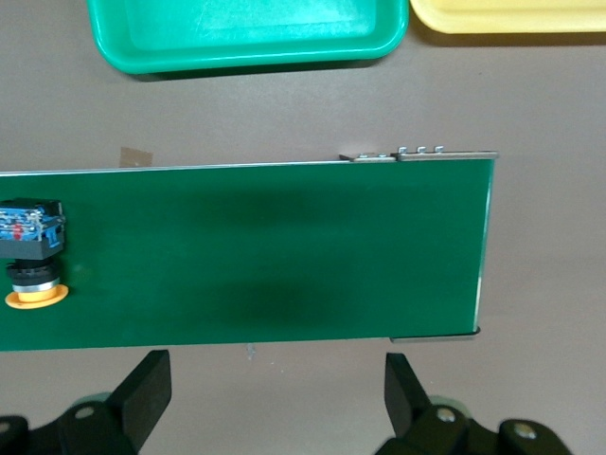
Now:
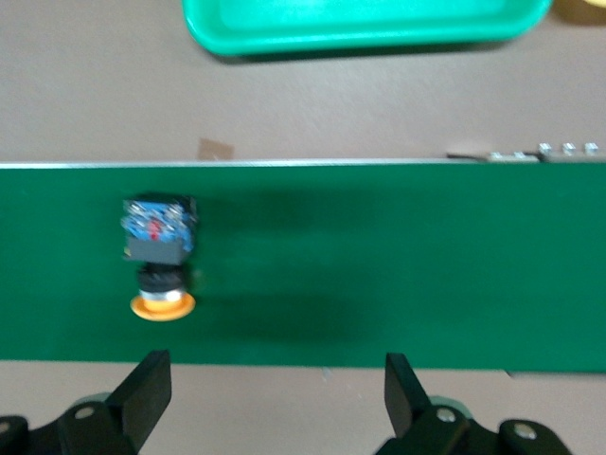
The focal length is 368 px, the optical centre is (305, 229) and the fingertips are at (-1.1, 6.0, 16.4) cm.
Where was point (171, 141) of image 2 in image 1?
[95, 150]
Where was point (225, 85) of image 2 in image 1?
[141, 100]
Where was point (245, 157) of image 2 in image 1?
[161, 163]
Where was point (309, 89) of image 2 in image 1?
[215, 102]
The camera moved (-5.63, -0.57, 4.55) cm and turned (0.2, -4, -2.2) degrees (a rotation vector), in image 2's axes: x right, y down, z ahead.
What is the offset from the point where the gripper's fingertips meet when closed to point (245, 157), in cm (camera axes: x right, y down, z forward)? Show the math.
In image 1: (161, 163)
Lens distortion: small
With the camera's turn undone = (161, 163) rotated by (-0.2, 4, 2.2) degrees = (192, 161)
Disparity in x = 192 - 245 = -53 px
Pixels from centre = 192 - 305 = -113 px
Depth = (focal length * move right - pixels from centre * move ahead) / disparity = (368 * (-5.63) - (-113) * 4.55) / (-53) = (-2071.84 - (-514.15)) / (-53) = -1557.69 / (-53) = 29.4 cm
Right of the camera = (x - centre x) * depth / focal length = (245 - 305) * 29.4 / 368 = -4.8 cm
Down from the camera = (y - centre y) * depth / focal length = (157 - 229) * 29.4 / 368 = -5.8 cm
From the fingertips = (right, down, depth) - fingertips = (-4.8, -5.8, 29.4) - (-1.1, 6.0, 16.4) = (-3.7, -11.8, 13.0) cm
Between the fingers? no
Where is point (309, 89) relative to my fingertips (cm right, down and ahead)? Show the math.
In image 1: (215, 102)
Lens distortion: small
With the camera's turn undone = (215, 102) rotated by (-0.2, 4, 2.2) degrees = (247, 102)
Disparity in x = 247 - 309 = -62 px
Pixels from centre = 247 - 305 = -58 px
Depth = (focal length * move right - pixels from centre * move ahead) / disparity = (368 * (-5.63) - (-58) * 4.55) / (-62) = (-2071.84 - (-263.9)) / (-62) = -1807.94 / (-62) = 29.2 cm
Right of the camera = (x - centre x) * depth / focal length = (309 - 305) * 29.2 / 368 = 0.3 cm
Down from the camera = (y - centre y) * depth / focal length = (89 - 229) * 29.2 / 368 = -11.1 cm
From the fingertips = (right, down, depth) - fingertips = (0.3, -11.1, 29.2) - (-1.1, 6.0, 16.4) = (1.4, -17.1, 12.8) cm
Between the fingers? no
